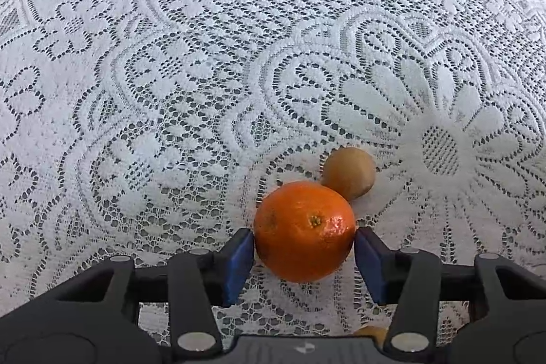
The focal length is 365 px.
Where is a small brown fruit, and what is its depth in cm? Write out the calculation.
Location: (349, 171)
Edge pixels: (327, 156), (372, 186)
Size in pixels = sqrt((372 - 327)**2 + (186 - 156)**2) = 54 px
Physical size ~ 2.8 cm
Distance from the camera = focal length * physical size / size in pixels = 365 * 2.8 / 54 = 18.9 cm
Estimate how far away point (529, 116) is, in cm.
25.4
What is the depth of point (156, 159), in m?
0.187
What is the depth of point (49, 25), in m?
0.213
